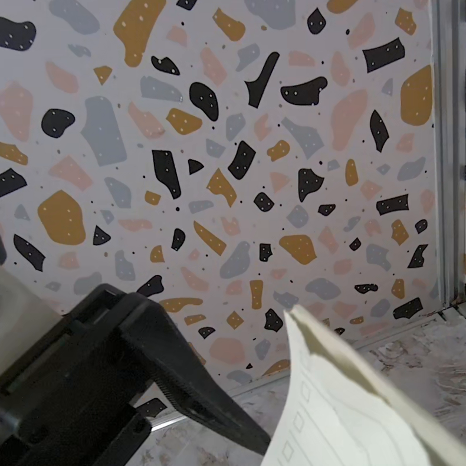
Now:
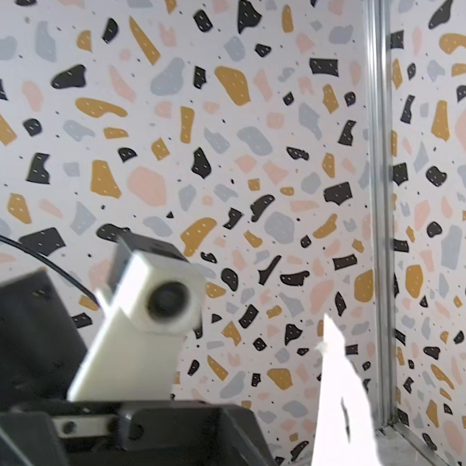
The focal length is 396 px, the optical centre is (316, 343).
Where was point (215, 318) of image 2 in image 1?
[194, 167]
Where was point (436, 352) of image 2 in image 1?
out of view
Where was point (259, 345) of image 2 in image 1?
[264, 203]
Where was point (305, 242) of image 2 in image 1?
[316, 23]
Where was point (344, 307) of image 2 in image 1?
[386, 136]
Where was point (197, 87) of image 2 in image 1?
out of view
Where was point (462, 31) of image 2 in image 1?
out of view
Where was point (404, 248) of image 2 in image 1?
out of view
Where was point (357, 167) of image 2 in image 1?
out of view
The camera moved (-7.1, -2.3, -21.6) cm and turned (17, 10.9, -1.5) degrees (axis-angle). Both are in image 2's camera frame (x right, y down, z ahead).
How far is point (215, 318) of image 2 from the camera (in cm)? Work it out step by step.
Match in image 1: (194, 167)
Lens distortion: small, but non-square pixels can throw off triangulation
Estimated depth ≈ 74.7 cm
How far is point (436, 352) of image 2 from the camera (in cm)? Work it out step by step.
Match in image 1: out of view, so can't triangulate
Estimated depth ≈ 76.1 cm
